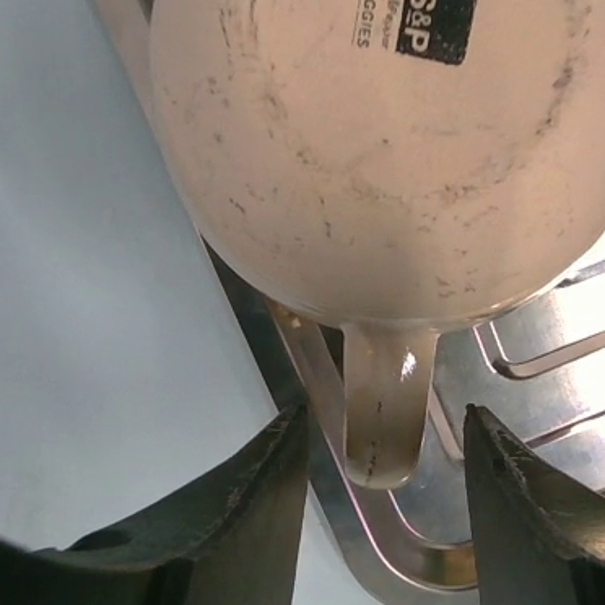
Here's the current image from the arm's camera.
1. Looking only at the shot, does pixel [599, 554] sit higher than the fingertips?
No.
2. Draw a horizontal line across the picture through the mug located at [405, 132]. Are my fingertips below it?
Yes.
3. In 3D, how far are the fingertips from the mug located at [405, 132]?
Approx. 2.9 in.
